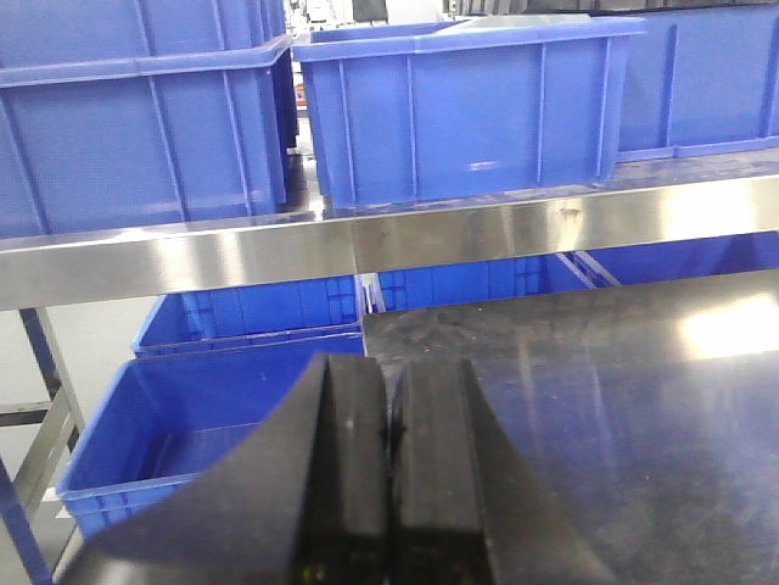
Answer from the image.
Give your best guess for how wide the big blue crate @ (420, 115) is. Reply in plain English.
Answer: I'd put it at 0.161m.
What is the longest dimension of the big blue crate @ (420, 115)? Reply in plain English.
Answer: Best guess, 0.321m.
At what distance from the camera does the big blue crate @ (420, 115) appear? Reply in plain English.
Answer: Around 0.614m.
